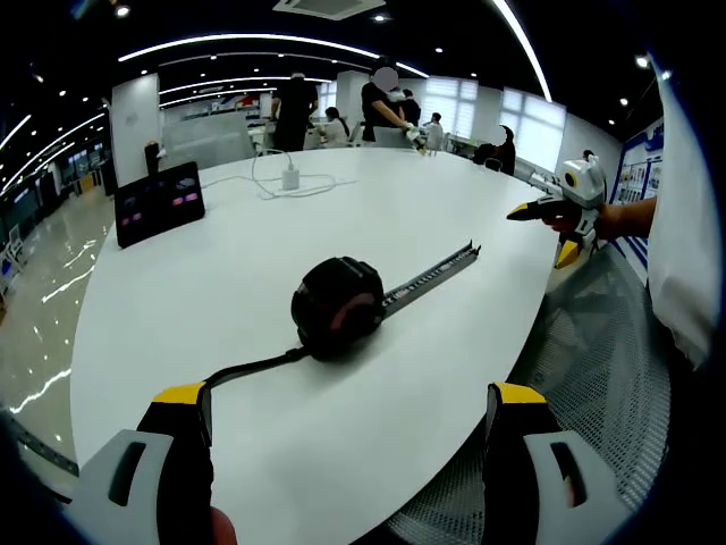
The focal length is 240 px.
From the spot at pixel (472, 284), how far is the spot at pixel (481, 227)?
Options: 261 millimetres | 150 millimetres
261 millimetres
does the spot at pixel (472, 284) exceed 500 millimetres in distance from the camera
Options: Yes | No
No
The spot at pixel (208, 199) is less than 200 millimetres from camera, true?
Options: No | Yes
No
Need depth of the spot at pixel (277, 191) from the camera.
Options: 584 millimetres | 1089 millimetres
584 millimetres
Between the spot at pixel (244, 441) and the spot at pixel (481, 227), how much farther out is the latter?
Options: 526 millimetres | 374 millimetres | 740 millimetres
374 millimetres
Which sits closer to the camera, the spot at pixel (381, 416) or the spot at pixel (364, 362), in this frame?
Options: the spot at pixel (364, 362) | the spot at pixel (381, 416)
the spot at pixel (381, 416)
